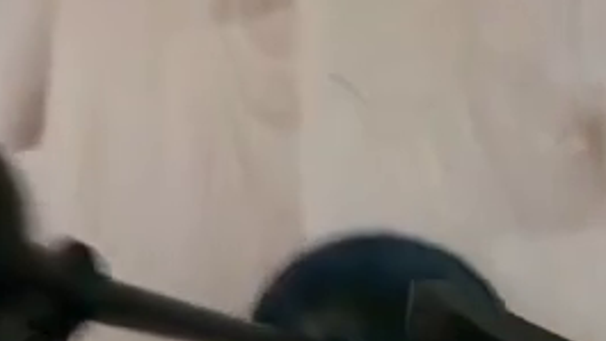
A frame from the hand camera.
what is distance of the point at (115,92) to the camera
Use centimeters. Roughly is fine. 24
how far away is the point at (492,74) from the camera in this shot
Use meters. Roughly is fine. 0.20
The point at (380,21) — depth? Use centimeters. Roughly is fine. 22
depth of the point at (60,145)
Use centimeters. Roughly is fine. 24
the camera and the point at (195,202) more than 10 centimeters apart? yes
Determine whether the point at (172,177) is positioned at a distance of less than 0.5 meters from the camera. yes
